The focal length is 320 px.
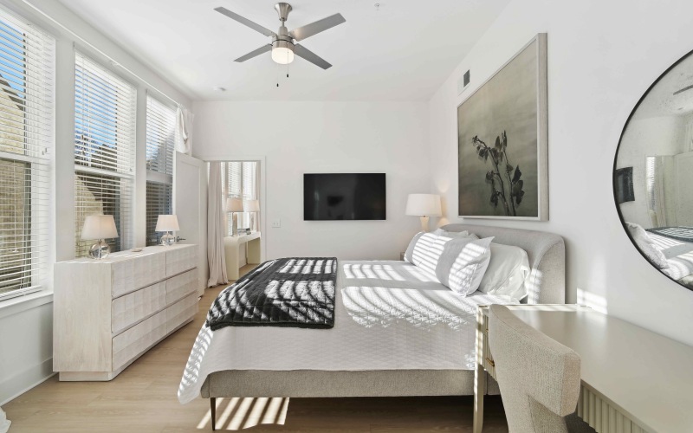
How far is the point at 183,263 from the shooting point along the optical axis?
3479mm

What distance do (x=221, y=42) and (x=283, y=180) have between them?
82.4 inches

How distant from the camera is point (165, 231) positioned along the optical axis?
3590 millimetres

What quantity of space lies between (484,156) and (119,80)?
12.1ft

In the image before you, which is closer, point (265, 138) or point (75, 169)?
point (75, 169)

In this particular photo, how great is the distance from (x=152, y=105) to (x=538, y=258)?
4.31 meters

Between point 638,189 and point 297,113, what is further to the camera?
point 297,113

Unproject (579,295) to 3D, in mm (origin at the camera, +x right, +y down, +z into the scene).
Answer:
(1376, 469, 1919)

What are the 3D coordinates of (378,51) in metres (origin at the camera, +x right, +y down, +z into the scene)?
(0.33, -1.69, 3.33)

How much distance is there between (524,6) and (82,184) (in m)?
3.90

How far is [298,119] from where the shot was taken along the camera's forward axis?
4852mm

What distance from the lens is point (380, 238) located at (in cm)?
487

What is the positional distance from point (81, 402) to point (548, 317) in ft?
9.48

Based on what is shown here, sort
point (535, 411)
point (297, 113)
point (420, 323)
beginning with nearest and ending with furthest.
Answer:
1. point (535, 411)
2. point (420, 323)
3. point (297, 113)

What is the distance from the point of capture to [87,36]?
2809 millimetres

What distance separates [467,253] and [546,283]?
492 millimetres

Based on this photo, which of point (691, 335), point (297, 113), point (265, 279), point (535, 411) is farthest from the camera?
point (297, 113)

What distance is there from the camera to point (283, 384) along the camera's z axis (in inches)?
73.2

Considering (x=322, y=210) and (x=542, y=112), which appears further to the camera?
(x=322, y=210)

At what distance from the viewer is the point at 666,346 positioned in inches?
49.0

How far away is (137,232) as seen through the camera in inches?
138

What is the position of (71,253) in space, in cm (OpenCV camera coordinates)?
(-227, 30, 268)

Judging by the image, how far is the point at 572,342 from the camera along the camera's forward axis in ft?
4.13
